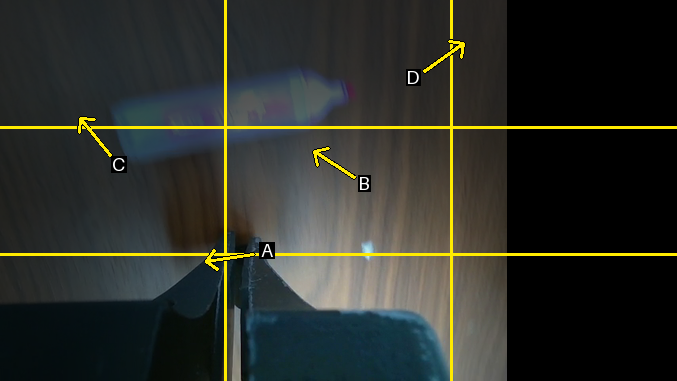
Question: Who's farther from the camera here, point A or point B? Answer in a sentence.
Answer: Measured from the camera, the farther of point A and point B is point B.

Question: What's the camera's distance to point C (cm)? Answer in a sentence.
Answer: Point C lies at roughly 12.6cm from the camera.

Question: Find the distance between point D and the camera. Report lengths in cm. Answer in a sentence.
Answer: Relative to the camera, point D sits at a depth of 15.4cm.

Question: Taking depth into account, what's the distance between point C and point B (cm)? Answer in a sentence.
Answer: The real-world distance between point C and point B is approximately 10.4cm.

